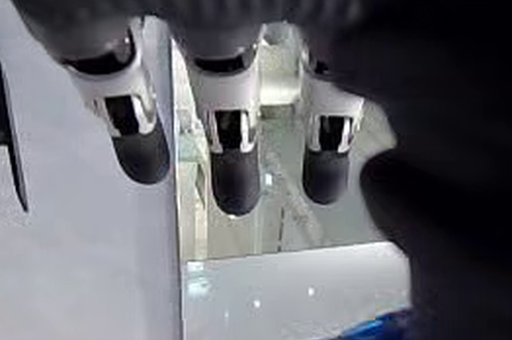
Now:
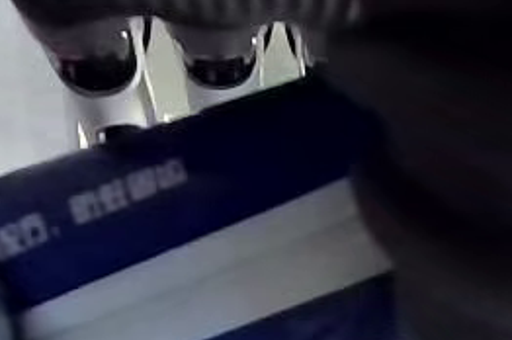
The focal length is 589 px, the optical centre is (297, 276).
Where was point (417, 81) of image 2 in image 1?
on the gripper
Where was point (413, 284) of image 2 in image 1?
on the gripper
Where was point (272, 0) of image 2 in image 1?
on the gripper
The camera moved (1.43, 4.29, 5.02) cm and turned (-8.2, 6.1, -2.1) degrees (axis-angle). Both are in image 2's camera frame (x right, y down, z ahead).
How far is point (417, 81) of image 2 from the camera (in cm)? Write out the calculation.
In image 1: it moves with the camera, so can't triangulate
Estimated depth ≈ 6.0 cm
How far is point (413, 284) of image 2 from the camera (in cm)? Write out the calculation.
In image 1: it moves with the camera, so can't triangulate
Estimated depth ≈ 6.6 cm
